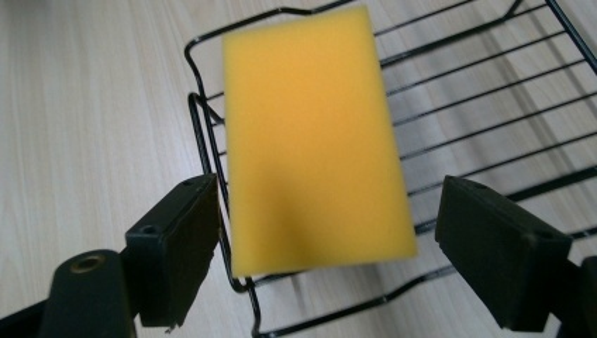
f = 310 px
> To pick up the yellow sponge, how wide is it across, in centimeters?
6.7 cm or so.
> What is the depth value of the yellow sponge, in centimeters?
Depth: 12.4 cm.
